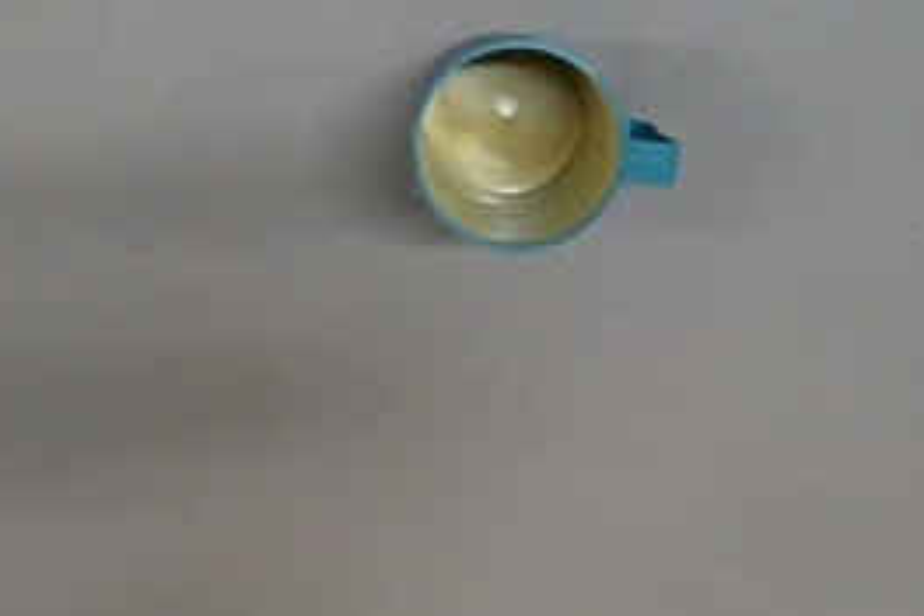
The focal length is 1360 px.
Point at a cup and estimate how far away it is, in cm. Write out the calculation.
Location: (523, 141)
Opposite edges: (435, 68), (597, 218)
Apparent size = √((597 − 435)² + (218 − 68)²) = 221 px
True size ≈ 9.6 cm
Distance = focal length × true size ÷ apparent size = 1360 × 9.6 ÷ 221 = 59.1 cm
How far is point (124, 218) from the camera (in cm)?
62.6
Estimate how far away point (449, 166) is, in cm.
61.2
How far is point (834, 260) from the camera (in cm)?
61.9
